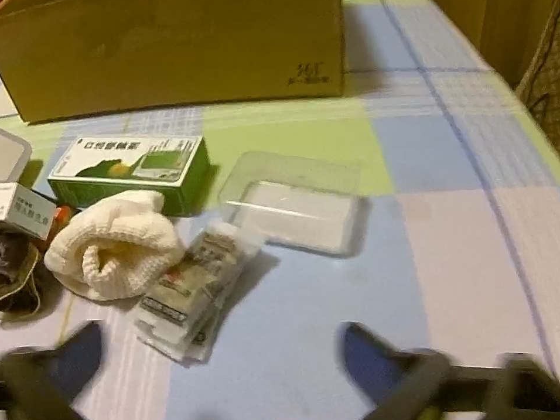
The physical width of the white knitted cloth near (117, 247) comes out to 2.3 inches.
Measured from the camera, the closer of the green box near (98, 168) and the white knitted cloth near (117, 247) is the white knitted cloth.
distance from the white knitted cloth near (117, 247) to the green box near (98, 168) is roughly 3.6 inches
